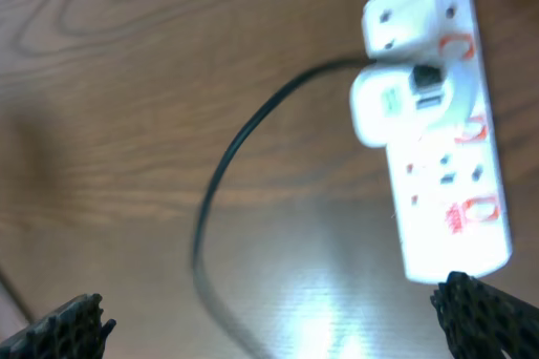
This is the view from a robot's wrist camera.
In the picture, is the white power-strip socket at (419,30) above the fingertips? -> Yes.
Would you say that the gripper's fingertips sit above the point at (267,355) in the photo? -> Yes.
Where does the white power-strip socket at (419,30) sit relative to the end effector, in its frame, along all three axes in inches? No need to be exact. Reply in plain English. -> Approximately 4 inches right, 3 inches up and 7 inches forward.
